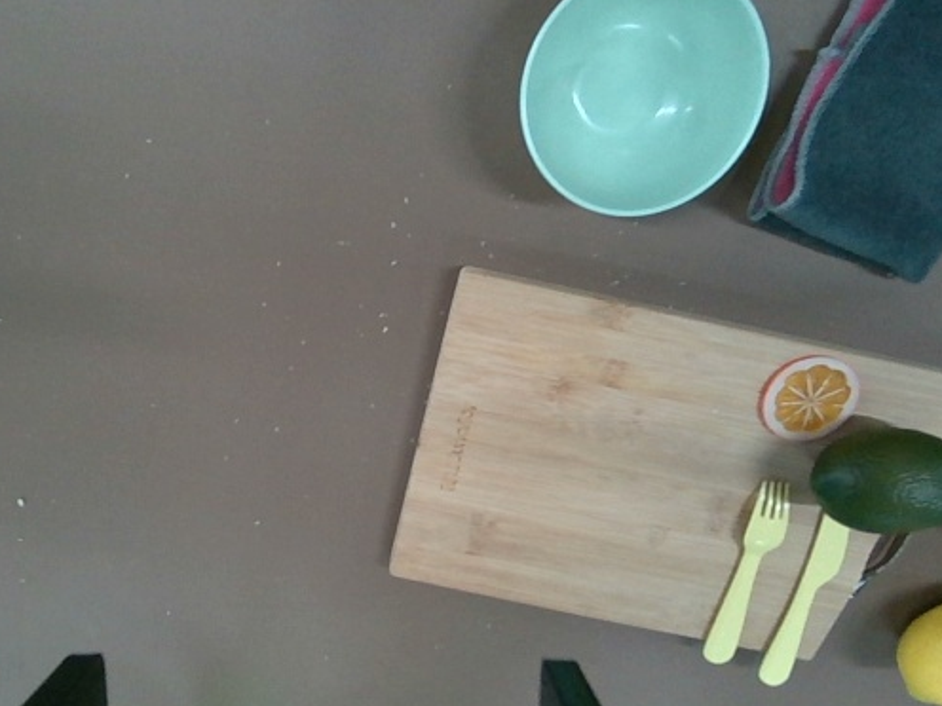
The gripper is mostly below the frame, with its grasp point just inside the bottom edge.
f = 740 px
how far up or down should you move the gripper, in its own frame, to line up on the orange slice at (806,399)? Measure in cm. Up by 3.1 centimetres
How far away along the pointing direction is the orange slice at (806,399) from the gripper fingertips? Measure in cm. 29.7 centimetres
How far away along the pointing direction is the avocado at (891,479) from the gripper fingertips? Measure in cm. 25.4 centimetres
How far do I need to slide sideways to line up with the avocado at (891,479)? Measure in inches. Right by 12.2 inches
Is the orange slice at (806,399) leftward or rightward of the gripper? Right
